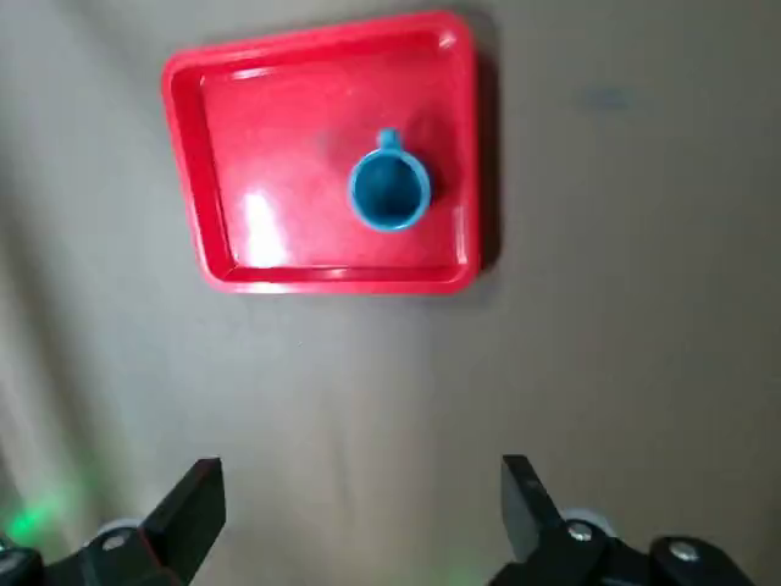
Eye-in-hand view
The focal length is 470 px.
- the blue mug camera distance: 49.8 centimetres
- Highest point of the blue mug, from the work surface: 6.7 centimetres
